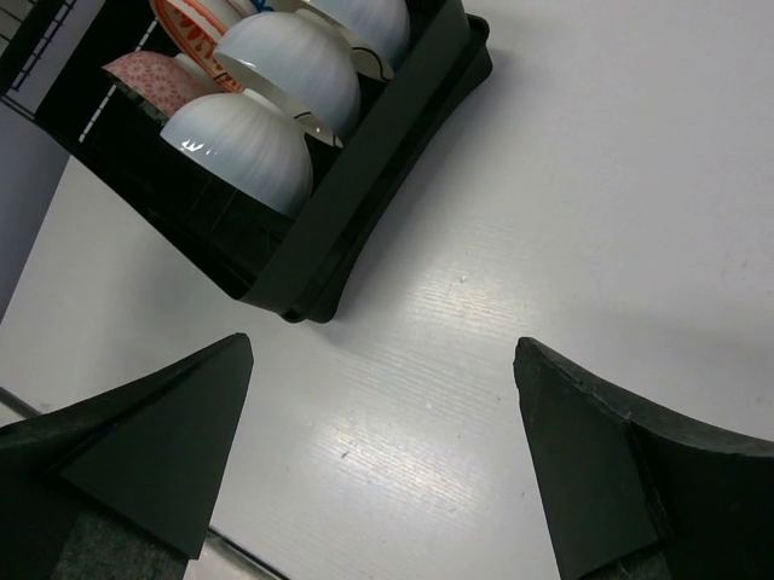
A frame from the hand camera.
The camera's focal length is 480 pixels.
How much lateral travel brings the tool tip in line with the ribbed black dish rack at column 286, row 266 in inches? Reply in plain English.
Something like 3.0 inches left.

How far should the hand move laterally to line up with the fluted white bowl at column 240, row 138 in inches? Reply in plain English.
Roughly 4.0 inches left.

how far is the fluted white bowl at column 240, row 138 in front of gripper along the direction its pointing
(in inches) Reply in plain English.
The fluted white bowl at column 240, row 138: 7.9 inches.

